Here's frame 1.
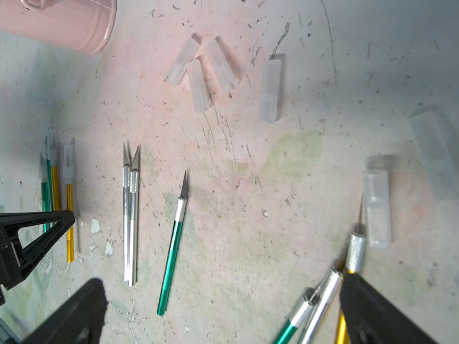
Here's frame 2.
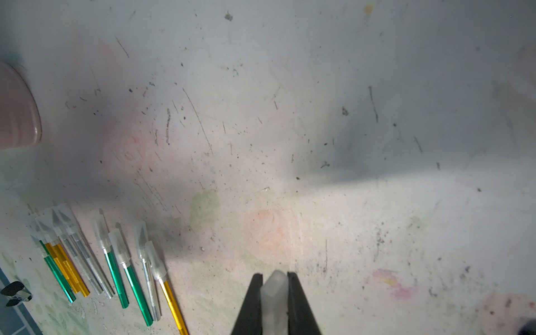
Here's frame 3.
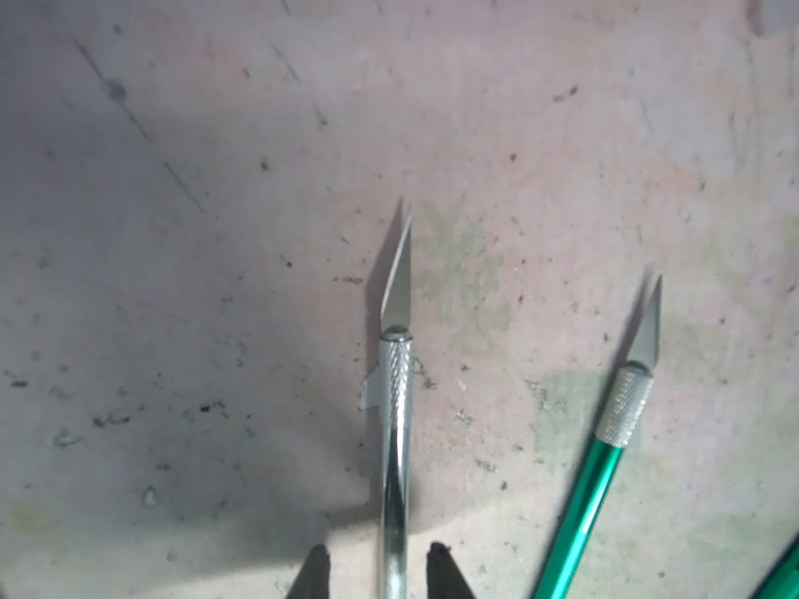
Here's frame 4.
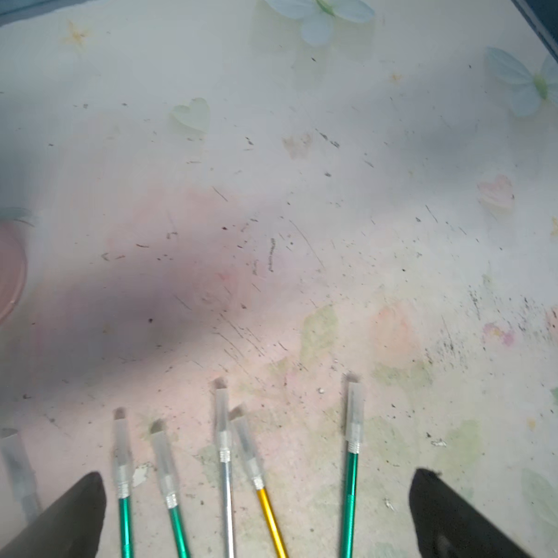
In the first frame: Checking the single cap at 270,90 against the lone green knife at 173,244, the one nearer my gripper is the single cap.
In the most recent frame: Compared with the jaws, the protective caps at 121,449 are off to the left.
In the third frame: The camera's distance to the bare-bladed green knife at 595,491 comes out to 103 mm.
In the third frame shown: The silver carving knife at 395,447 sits 27 mm from the gripper's fingertips.
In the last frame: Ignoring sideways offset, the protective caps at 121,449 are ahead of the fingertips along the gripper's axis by 89 mm.
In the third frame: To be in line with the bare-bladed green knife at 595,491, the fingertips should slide 61 mm right.
